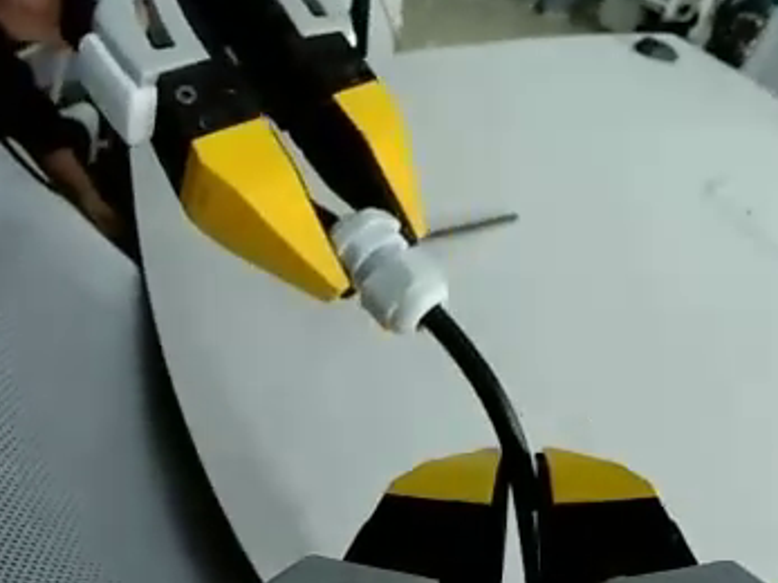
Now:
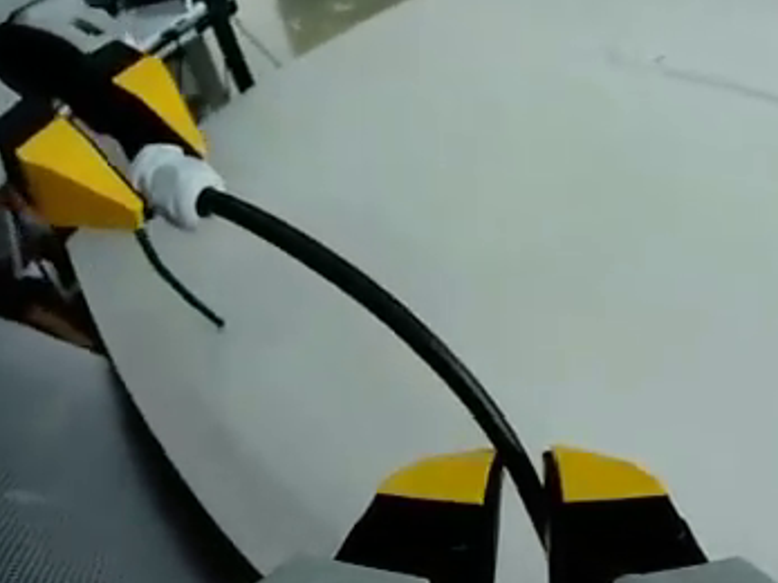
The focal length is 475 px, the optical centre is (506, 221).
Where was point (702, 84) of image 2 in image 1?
[775, 254]
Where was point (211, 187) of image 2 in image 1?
[439, 304]
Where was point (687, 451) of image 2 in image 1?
hidden
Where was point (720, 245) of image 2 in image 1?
[738, 418]
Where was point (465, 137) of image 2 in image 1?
[560, 218]
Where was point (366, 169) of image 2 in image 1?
[461, 206]
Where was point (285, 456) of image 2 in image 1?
[305, 457]
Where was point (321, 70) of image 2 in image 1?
[441, 74]
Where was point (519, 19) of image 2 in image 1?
[637, 110]
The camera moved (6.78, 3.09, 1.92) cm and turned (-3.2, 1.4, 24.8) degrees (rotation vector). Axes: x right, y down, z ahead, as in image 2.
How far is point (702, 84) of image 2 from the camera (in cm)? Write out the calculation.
Match in image 1: (775, 254)
Lens distortion: too large to triangulate
Depth by eye ≈ 47.9 cm
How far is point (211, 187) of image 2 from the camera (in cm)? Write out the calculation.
Match in image 1: (439, 304)
Lens distortion: too large to triangulate
Depth by eye ≈ 10.9 cm
